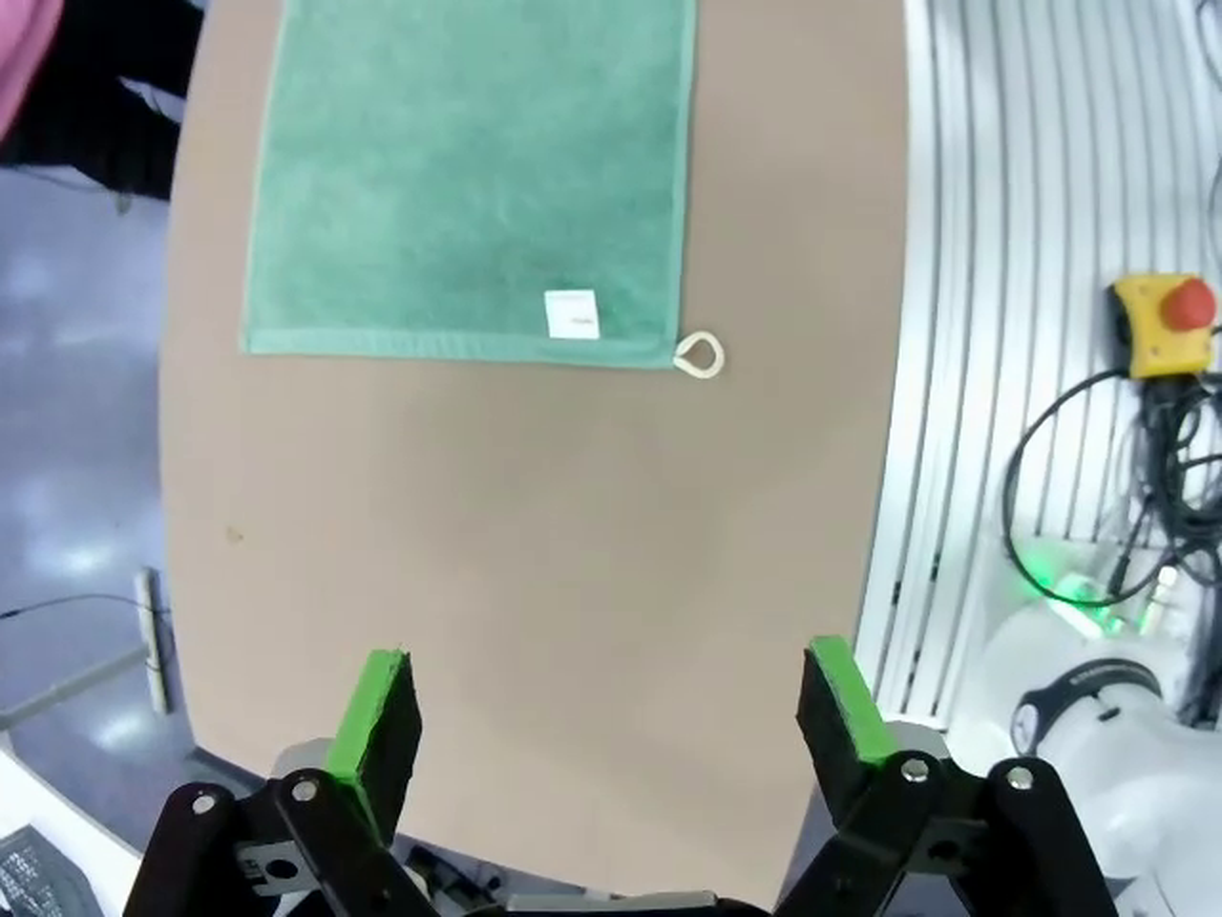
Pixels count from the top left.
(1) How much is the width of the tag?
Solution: 33 millimetres
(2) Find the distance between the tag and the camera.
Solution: 437 millimetres
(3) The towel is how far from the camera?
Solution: 434 millimetres
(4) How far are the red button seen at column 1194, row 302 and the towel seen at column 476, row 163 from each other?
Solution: 526 millimetres
